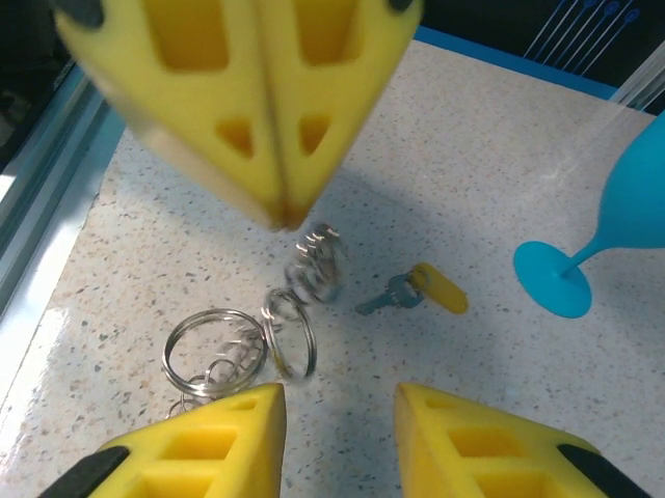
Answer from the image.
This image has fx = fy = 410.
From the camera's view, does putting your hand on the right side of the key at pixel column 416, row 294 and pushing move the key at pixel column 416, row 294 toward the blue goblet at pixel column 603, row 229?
no
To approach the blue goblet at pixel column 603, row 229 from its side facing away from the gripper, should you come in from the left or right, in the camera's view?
right
